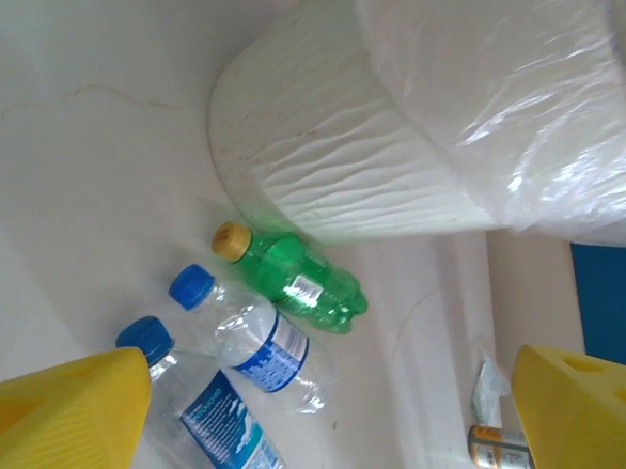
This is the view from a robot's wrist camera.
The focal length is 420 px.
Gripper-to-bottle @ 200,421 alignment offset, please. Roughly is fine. left by 0.08 m; down by 0.16 m
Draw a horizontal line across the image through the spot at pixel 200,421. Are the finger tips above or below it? above
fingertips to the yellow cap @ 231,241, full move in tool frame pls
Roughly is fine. left by 0.07 m; down by 0.09 m; forward by 0.21 m
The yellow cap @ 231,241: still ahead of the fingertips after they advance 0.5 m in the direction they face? no
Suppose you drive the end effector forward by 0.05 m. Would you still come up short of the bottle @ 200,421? yes
